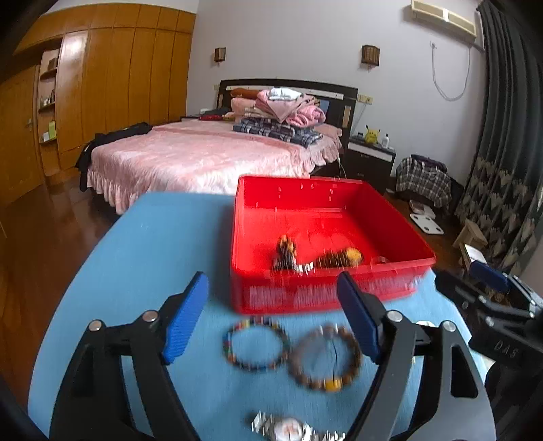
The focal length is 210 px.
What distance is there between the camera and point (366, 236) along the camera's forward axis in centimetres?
34.8

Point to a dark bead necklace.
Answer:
[287,253]

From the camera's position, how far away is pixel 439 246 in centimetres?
124.3

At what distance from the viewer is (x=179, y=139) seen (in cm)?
111.1

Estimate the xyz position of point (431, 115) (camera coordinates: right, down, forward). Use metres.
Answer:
(1.691, -1.151, 1.519)

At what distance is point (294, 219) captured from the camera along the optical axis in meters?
0.374

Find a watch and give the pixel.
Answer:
(288, 427)

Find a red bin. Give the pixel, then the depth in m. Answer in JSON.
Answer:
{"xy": [400, 221], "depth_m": 0.278}

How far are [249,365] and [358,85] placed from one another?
250.8 centimetres

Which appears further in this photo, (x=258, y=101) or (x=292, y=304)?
(x=258, y=101)

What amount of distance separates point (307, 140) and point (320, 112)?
0.278m

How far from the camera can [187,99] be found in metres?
2.984

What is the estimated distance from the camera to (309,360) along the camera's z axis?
164 mm

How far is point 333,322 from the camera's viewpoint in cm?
20.2

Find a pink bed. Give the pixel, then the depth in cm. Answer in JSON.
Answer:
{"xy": [210, 156], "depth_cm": 81.7}

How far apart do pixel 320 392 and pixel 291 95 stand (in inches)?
56.92

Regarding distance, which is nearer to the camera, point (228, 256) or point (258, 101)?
point (228, 256)

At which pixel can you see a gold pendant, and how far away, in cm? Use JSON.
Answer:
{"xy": [354, 257], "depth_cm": 28.2}

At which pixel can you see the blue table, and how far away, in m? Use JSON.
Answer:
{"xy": [153, 244], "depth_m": 0.277}

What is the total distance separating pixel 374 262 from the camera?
0.295 m

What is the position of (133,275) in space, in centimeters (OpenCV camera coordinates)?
(-18.2, 6.8, 22.1)

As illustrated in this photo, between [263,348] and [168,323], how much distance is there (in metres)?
0.137

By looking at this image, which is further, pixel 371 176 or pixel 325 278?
pixel 371 176
